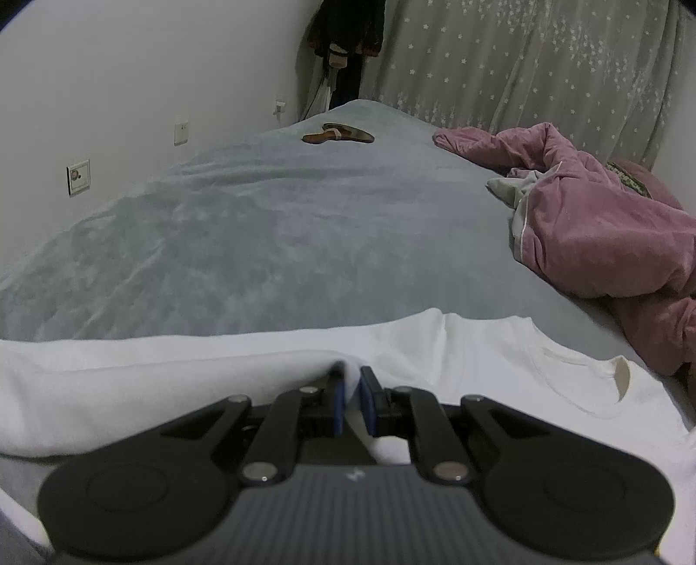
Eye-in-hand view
What's the depth to the spot at pixel (x=619, y=291)?
approx. 32.0 cm
Give the depth of the spot at pixel (x=507, y=325) relative to the camera.
approx. 26.4 cm
Which of these two is further from the camera: the spot at pixel (x=504, y=353), the spot at pixel (x=417, y=164)?
the spot at pixel (x=417, y=164)
how far between the spot at pixel (x=458, y=268) and the spot at pixel (x=507, y=325)
approx. 9.0 cm
what is distance of the spot at pixel (x=458, y=268) to the camera
approx. 32.9 cm
